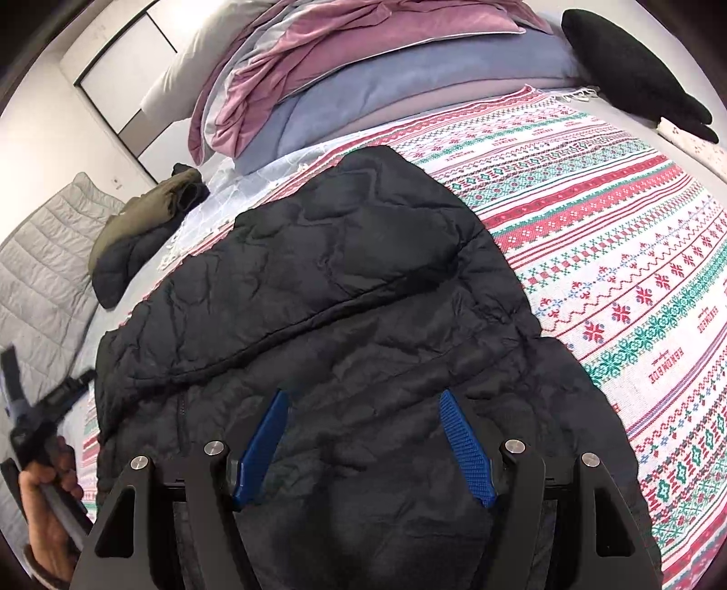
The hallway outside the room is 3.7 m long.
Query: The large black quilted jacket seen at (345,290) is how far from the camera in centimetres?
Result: About 18.7 centimeters.
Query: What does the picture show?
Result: A gripper with blue pads is held over a black quilted item on a bed, with bedding piled behind it and another gripper at the left.
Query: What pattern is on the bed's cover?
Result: It has rows of red, green and blue stripes and small motifs on white.
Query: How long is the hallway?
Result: 3.7 m
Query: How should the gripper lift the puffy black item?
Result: Pinch a fold and lift gently.
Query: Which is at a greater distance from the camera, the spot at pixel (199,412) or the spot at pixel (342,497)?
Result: The spot at pixel (199,412).
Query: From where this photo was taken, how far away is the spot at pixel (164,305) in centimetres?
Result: About 26.7 centimeters.
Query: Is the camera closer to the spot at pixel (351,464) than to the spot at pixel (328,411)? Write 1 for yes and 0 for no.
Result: 1
